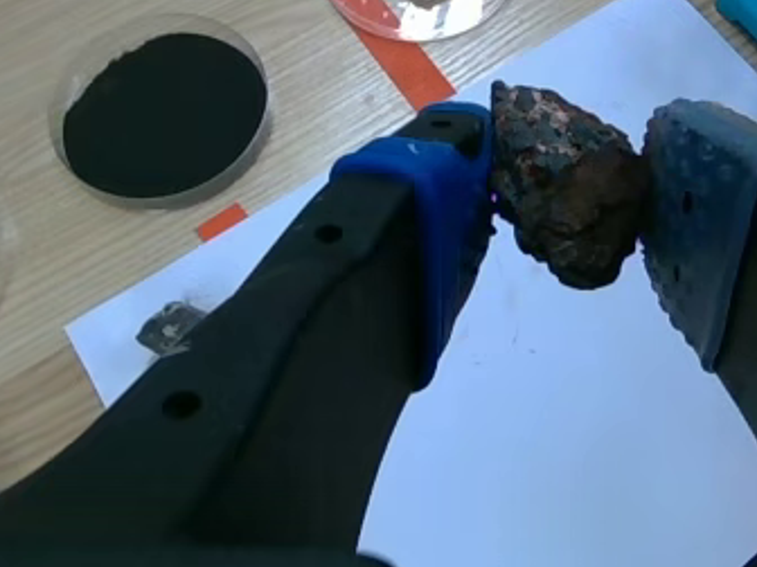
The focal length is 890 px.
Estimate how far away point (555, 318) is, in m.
0.338
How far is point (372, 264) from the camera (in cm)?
10.0
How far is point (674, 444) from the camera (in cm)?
31.8
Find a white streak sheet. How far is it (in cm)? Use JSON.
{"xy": [577, 433], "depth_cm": 31.8}
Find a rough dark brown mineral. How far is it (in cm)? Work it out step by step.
Position in the image: (566, 187)
Edges: (489, 184), (647, 188)
Apparent size = sqrt((647 - 489)**2 + (188 - 184)**2) = 158 px
Real size ~ 2.5 cm
Depth = focal length * real size / apparent size = 890 * 2.5 / 158 = 14.1 cm
